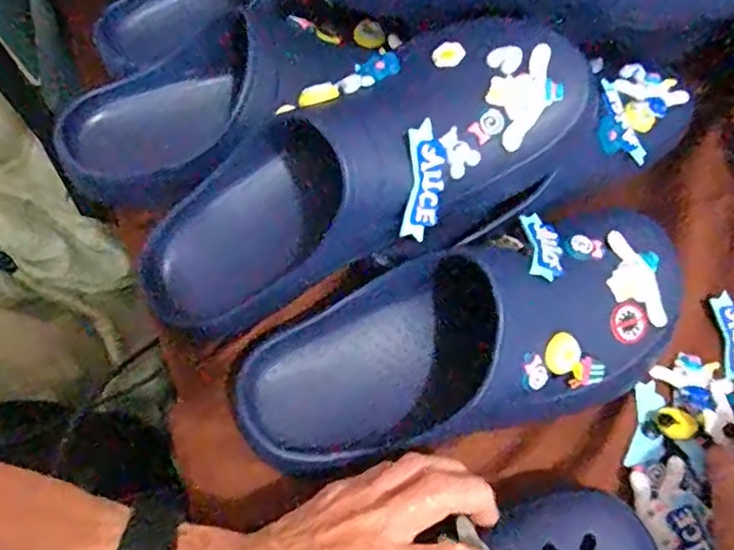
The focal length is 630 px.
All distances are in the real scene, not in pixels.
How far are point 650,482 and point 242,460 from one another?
0.841 feet

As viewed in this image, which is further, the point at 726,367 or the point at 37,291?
the point at 37,291

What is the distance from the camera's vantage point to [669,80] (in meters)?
0.49

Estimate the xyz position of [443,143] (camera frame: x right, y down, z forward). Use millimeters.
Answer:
(42, -73, 347)

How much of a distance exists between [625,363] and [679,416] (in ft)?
0.20

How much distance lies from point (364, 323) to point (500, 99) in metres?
0.16

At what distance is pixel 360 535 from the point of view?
30.1 centimetres

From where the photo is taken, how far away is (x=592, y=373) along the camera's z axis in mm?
391

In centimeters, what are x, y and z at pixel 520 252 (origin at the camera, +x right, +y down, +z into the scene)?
(9.3, -1.4, 38.5)

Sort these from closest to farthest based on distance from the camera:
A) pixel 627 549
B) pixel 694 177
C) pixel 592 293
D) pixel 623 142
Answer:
1. pixel 627 549
2. pixel 592 293
3. pixel 623 142
4. pixel 694 177

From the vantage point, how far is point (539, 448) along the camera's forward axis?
0.42m

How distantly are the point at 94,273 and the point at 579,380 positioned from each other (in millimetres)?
773

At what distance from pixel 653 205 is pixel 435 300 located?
0.20 meters

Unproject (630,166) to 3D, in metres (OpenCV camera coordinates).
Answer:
(0.195, -0.080, 0.471)

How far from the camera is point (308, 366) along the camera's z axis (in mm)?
403

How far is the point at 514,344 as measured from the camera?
35.9 centimetres

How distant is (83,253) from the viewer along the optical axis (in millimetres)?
924

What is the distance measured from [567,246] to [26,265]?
2.644 feet

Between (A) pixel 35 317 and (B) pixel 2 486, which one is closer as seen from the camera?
(B) pixel 2 486

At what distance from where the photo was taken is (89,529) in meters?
0.29

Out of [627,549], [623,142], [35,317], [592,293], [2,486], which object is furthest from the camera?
[35,317]

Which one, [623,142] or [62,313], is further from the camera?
[62,313]

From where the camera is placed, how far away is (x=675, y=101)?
1.575ft
